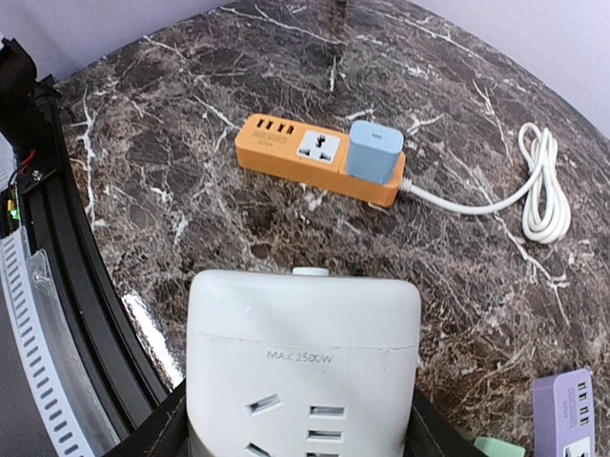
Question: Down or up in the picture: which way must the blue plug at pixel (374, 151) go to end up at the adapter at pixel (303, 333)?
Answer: down

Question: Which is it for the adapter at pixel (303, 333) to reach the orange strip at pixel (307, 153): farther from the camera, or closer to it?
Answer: farther

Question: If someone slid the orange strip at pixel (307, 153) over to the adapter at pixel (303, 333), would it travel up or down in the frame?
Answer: down

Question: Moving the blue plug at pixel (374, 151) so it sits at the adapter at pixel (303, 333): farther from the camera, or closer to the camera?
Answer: closer

